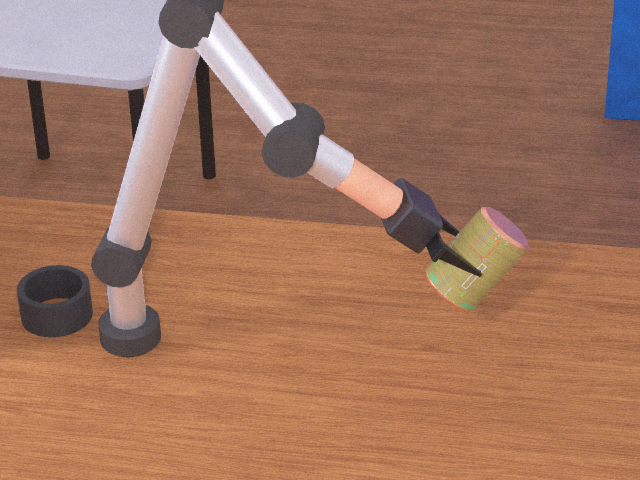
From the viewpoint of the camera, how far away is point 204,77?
355.4cm

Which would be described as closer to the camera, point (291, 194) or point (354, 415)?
point (354, 415)

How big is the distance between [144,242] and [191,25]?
34.9cm

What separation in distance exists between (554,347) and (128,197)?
1.892 ft

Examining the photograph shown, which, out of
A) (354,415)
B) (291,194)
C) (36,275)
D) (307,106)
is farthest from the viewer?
(291,194)

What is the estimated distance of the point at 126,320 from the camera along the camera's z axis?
2186 millimetres

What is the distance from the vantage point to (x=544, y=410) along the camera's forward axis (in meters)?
2.10

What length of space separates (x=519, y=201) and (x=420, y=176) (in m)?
0.23

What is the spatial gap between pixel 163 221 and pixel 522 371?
0.59 metres

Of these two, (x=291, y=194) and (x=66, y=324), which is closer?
(x=66, y=324)

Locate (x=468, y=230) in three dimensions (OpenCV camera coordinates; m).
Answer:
(0.175, -0.011, 2.034)

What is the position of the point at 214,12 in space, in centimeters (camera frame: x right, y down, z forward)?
(-11.8, -25.4, 192.5)

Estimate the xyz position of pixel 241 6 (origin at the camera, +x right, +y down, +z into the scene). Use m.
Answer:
(-0.198, -0.590, 4.358)

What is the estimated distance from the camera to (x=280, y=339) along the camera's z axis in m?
2.23

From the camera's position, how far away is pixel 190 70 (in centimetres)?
197.0

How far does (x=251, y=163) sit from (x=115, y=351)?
158.0 cm

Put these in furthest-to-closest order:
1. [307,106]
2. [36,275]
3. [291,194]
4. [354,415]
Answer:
[291,194], [36,275], [354,415], [307,106]

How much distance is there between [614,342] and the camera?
2208 mm

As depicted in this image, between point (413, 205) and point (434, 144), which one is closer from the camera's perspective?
point (413, 205)

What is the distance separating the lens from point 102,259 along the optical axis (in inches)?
83.66

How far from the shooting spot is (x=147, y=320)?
221.0cm

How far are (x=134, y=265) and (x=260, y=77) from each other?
1.093 feet

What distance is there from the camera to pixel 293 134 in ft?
6.22
